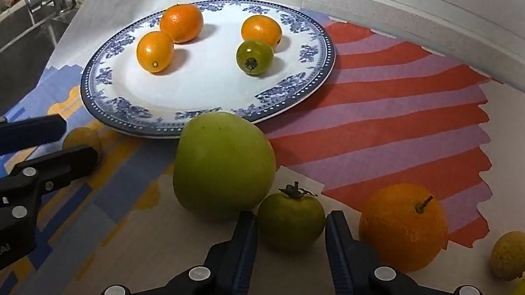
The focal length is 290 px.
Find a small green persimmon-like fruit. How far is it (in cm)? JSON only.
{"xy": [291, 220], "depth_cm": 11.4}
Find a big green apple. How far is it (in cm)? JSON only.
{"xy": [224, 166], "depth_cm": 11.1}
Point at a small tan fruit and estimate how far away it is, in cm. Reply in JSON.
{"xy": [512, 256], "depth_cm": 10.5}
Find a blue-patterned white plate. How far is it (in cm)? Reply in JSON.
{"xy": [315, 59], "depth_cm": 21.9}
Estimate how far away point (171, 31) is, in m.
0.231
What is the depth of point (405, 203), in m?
0.110
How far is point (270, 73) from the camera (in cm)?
21.4
